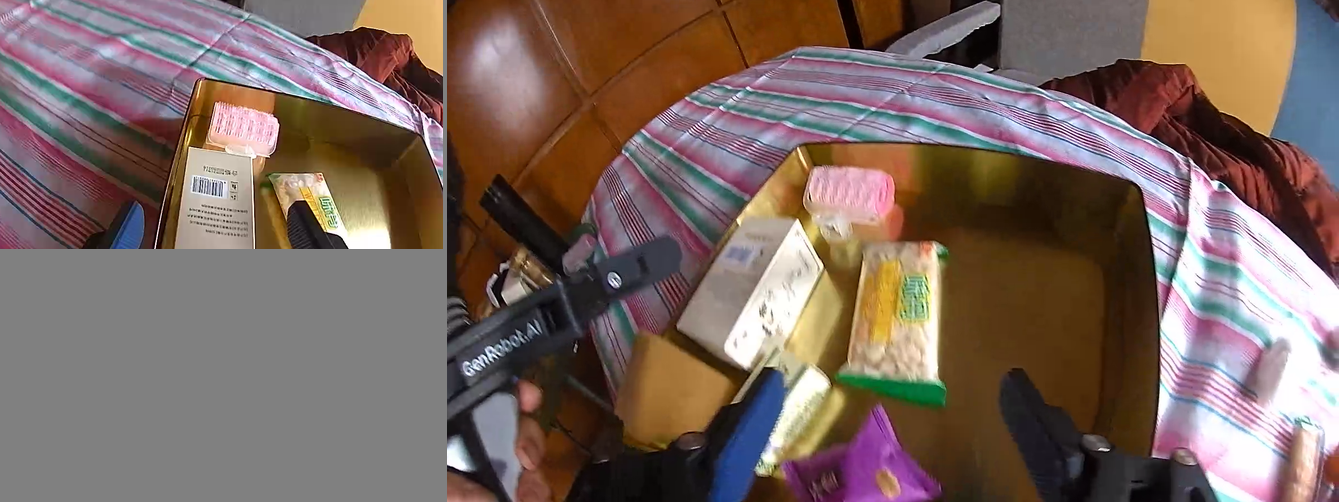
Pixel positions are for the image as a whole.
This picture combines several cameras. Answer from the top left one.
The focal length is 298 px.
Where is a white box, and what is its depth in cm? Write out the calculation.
Location: (217, 214)
Edge pixels: (178, 214), (253, 224)
Span in the image = √((253 − 178)² + (224 − 214)²) = 76 px
Physical span ≈ 4.8 cm
Depth = focal length × physical span ÷ span in the image = 298 × 4.8 ÷ 76 = 18.8 cm
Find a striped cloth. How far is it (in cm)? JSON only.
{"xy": [28, 79], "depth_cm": 29.5}
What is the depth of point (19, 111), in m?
0.26
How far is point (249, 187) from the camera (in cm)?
20.0
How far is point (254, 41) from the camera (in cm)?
43.4
